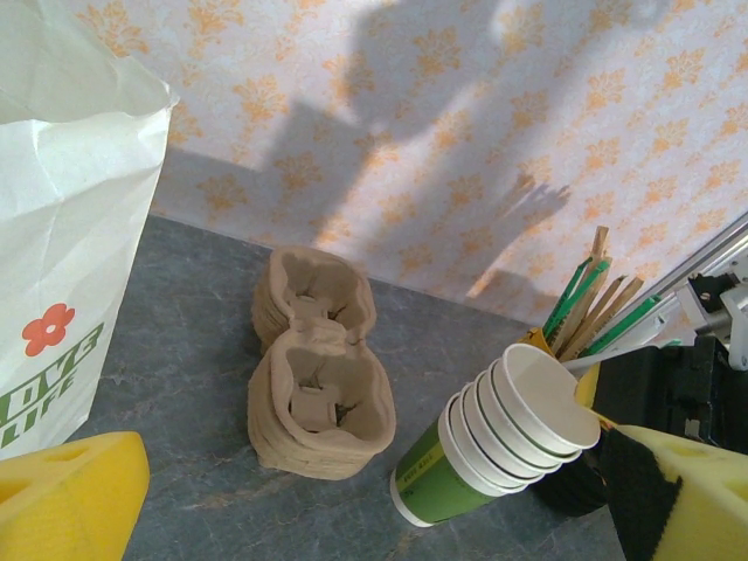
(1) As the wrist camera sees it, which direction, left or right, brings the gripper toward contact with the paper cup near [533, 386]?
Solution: Right
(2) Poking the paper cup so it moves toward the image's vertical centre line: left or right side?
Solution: Right
